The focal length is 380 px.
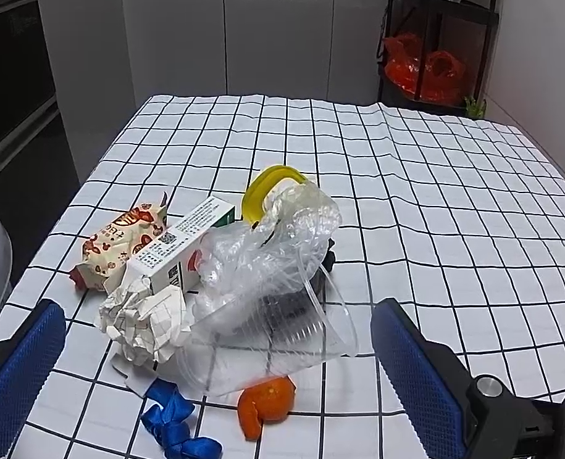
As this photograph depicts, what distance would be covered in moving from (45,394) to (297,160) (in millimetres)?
378

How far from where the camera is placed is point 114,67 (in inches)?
42.18

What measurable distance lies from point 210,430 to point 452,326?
206mm

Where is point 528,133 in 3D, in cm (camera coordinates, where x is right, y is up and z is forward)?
(57.2, 20.1, 71.2)

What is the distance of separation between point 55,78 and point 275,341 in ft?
2.763

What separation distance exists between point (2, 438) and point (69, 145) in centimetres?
98.1

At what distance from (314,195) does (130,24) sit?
1191 millimetres

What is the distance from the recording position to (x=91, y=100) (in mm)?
958

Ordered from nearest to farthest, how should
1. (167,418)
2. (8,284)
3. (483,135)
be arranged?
(167,418), (8,284), (483,135)

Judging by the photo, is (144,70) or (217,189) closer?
(217,189)

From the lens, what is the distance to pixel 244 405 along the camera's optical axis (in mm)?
216

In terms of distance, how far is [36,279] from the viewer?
288 millimetres

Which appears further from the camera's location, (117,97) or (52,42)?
(117,97)

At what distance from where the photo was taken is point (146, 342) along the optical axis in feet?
0.682

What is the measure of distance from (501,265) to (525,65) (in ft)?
2.052

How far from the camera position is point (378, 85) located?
49.25 inches

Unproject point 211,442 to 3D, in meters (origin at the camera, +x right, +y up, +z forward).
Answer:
(-0.037, -0.127, 0.198)

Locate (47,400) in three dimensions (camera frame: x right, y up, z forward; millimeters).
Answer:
(-158, -125, 209)

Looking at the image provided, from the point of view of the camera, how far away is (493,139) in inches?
22.29

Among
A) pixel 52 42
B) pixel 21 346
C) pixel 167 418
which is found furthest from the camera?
pixel 52 42

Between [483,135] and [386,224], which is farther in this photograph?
[483,135]

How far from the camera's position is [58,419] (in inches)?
7.89

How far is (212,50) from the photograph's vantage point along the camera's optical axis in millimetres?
1180
